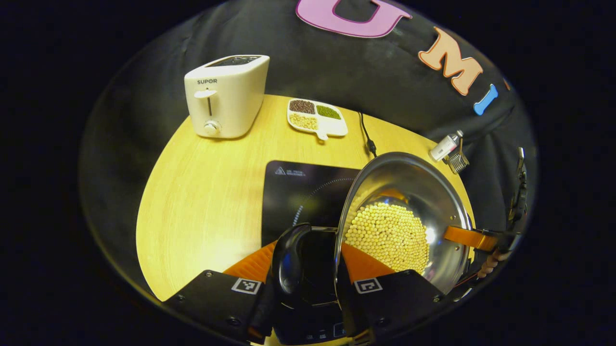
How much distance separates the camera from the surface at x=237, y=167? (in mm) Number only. 238
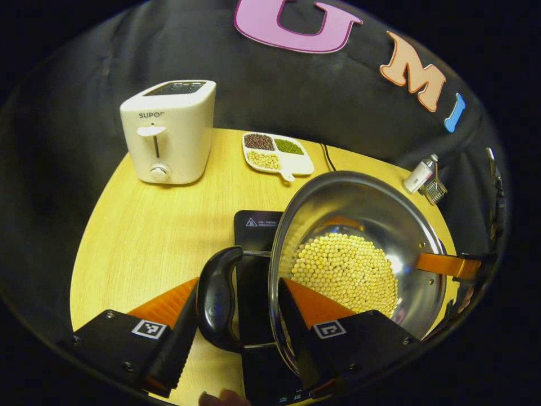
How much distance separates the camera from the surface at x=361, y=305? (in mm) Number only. 162
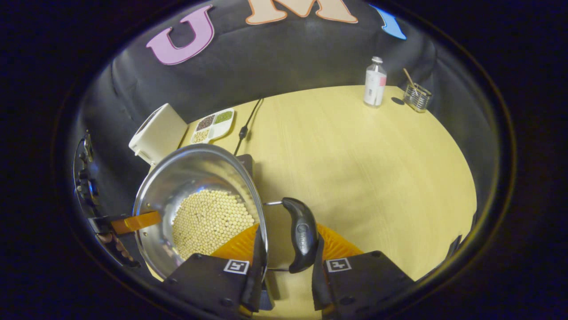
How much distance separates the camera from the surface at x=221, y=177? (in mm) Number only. 213
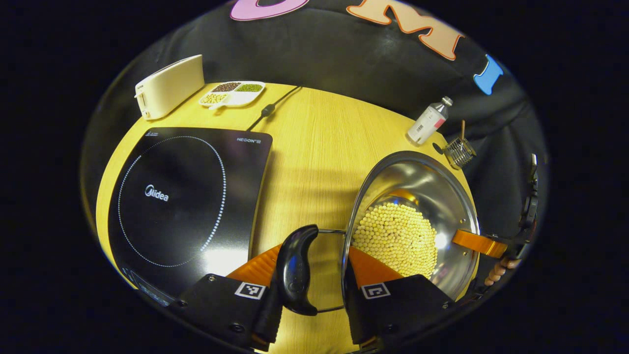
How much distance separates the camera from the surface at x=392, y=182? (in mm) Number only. 186
